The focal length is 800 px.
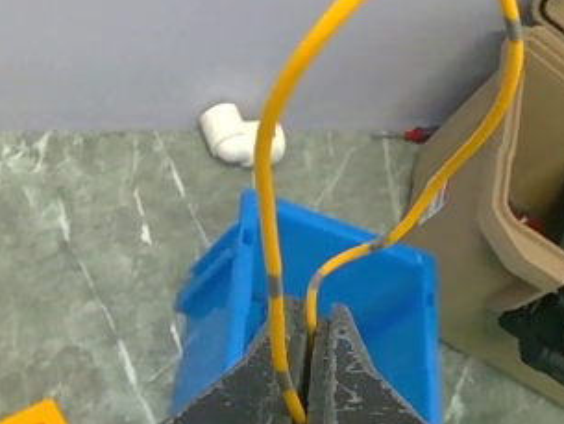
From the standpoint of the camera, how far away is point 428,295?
0.56 metres

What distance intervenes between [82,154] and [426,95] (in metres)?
0.33

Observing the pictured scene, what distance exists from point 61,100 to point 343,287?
0.24m

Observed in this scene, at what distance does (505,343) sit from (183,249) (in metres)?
0.28

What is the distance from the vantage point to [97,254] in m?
0.57

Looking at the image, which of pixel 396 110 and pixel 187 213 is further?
pixel 396 110

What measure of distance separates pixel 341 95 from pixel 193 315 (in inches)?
9.88

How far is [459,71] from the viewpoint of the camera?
2.423 feet

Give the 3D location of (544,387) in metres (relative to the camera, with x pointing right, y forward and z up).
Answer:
(0.235, 0.691, -0.156)

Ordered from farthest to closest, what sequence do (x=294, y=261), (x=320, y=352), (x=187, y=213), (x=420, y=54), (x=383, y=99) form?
(x=383, y=99) → (x=420, y=54) → (x=187, y=213) → (x=294, y=261) → (x=320, y=352)

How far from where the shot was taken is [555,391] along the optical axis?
2.274 feet

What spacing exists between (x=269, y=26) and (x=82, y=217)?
19.3 centimetres

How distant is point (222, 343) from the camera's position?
481 mm

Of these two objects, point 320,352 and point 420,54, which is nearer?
point 320,352

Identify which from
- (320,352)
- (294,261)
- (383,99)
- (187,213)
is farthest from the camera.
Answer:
(383,99)

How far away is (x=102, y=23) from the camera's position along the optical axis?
0.53 meters

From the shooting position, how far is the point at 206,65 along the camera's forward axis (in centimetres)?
60.7

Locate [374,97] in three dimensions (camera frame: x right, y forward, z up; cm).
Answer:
(8.6, 72.7, 10.4)

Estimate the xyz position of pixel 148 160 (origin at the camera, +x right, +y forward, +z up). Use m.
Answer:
(-0.102, 0.633, 0.040)

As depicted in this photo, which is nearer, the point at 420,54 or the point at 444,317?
the point at 444,317

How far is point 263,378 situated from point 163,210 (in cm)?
52.0

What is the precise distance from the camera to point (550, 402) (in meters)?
0.72

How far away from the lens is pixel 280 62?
25.04 inches
